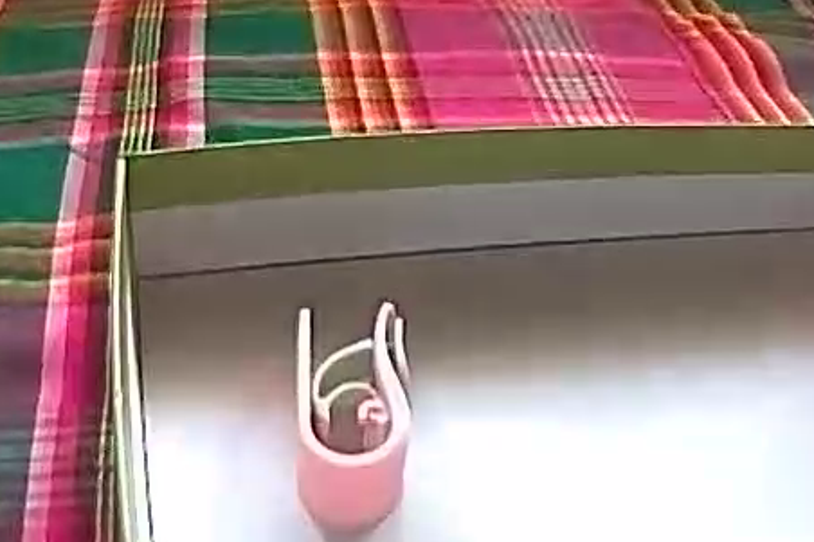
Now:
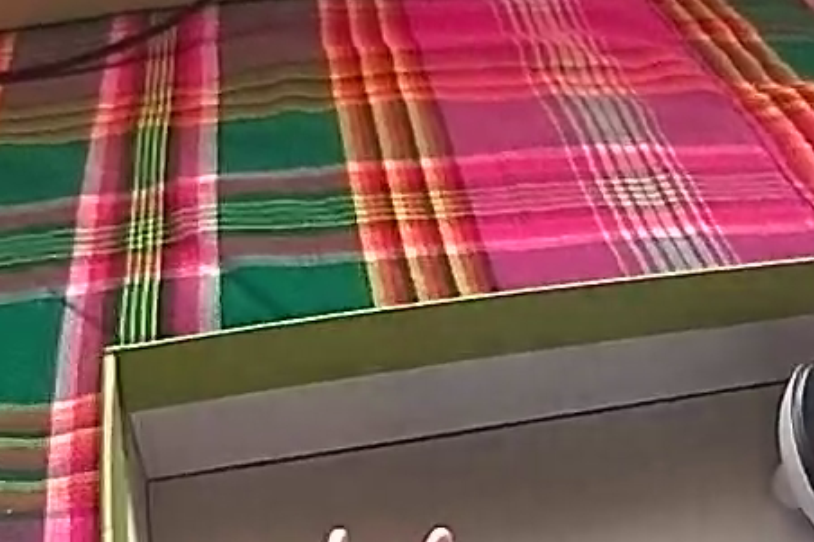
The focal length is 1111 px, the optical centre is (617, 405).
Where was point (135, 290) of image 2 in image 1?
[131, 141]
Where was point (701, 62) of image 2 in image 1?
out of view
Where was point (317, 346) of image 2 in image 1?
[297, 166]
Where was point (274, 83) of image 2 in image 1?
out of view
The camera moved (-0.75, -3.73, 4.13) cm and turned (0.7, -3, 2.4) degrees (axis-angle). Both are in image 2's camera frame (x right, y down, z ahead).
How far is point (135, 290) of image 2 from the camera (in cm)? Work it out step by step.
Match in image 1: (131, 141)
Lens distortion: too large to triangulate
Depth ≈ 25.1 cm
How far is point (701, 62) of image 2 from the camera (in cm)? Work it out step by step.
Match in image 1: out of view, so can't triangulate
Depth ≈ 37.3 cm
